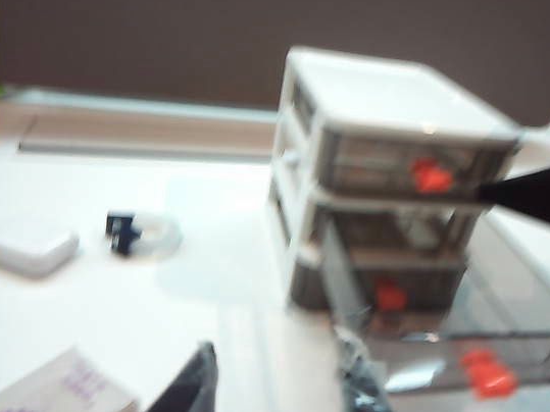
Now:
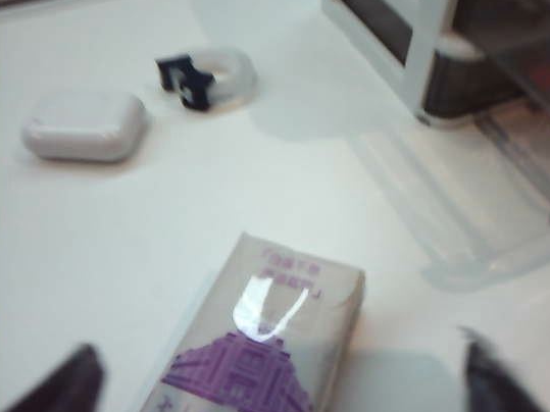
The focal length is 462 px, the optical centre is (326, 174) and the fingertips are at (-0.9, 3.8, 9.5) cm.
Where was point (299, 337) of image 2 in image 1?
out of view
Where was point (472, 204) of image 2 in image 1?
[288, 385]
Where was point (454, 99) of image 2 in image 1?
[314, 297]
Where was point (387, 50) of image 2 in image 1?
[284, 249]
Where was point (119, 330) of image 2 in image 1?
out of view
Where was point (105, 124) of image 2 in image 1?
[40, 247]
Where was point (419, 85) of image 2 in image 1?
[289, 279]
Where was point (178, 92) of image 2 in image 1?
[111, 238]
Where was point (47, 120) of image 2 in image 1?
[1, 234]
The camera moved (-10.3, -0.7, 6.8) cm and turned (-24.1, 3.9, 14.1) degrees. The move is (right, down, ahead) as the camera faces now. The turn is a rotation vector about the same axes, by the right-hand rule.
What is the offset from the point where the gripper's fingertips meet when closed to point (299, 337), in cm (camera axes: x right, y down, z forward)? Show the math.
Same point in image 1: out of view, so can't triangulate
Estimated depth ~ 15.8 cm
Right of the camera = (x - centre x) * depth / focal length = (299 - 326) * 15.8 / 462 = -0.9 cm
Down from the camera = (y - centre y) * depth / focal length = (337 - 174) * 15.8 / 462 = 5.6 cm
From the fingertips = (right, down, depth) - fingertips = (-0.9, 5.6, 15.8) - (-0.9, 3.8, 9.5) = (0.0, 1.8, 6.3) cm
Would closing now pinch that exact spot? no
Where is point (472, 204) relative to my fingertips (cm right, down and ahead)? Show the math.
Same point in image 1: (288, 385)
Lens distortion: small
Corrected for the turn = (288, 385) rotated by (24.1, -3.9, -14.1) degrees = (286, 186)
Parallax in x = 286 - 472 = -186 px
Pixels from centre = 286 - 326 = -40 px
Depth = (focal length * move right - pixels from centre * move ahead) / parallax = (462 * (-10.3) - (-40) * 6.8) / (-186) = (-4758.6 - (-272)) / (-186) = -4486.6 / (-186) = 24.1 cm
Right of the camera = (x - centre x) * depth / focal length = (472 - 326) * 24.1 / 462 = 7.6 cm
Down from the camera = (y - centre y) * depth / focal length = (204 - 174) * 24.1 / 462 = 1.6 cm
From the fingertips = (right, down, depth) - fingertips = (7.6, 1.6, 24.1) - (-0.9, 3.8, 9.5) = (8.5, -2.2, 14.6) cm
Would closing now pinch that exact spot? no
